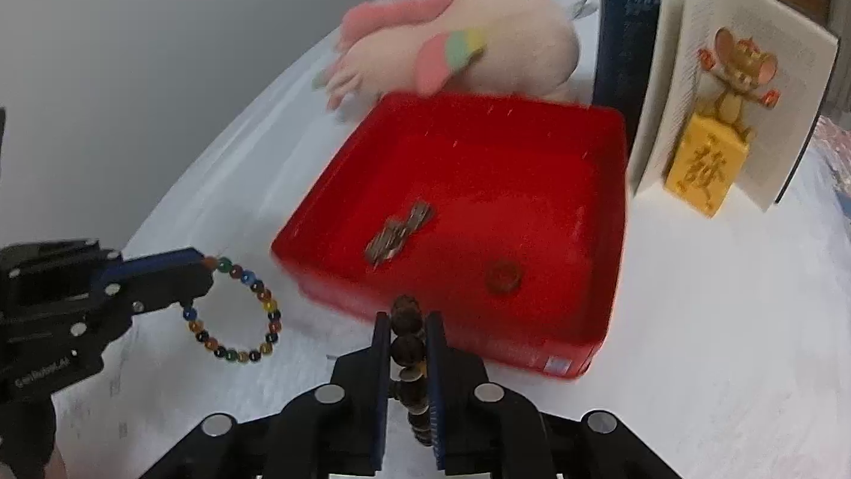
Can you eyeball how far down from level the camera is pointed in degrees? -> 51 degrees
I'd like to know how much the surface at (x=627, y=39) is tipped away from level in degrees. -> 87 degrees
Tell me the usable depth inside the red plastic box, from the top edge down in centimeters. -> 6.3 centimeters
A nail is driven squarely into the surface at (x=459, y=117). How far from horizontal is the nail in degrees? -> 3 degrees
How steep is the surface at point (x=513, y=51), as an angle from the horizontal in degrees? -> 74 degrees
